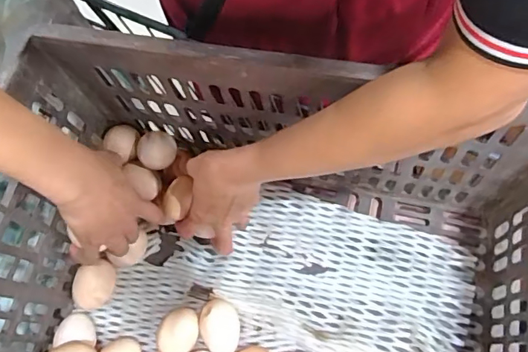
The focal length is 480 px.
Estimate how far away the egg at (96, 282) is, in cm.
53.3
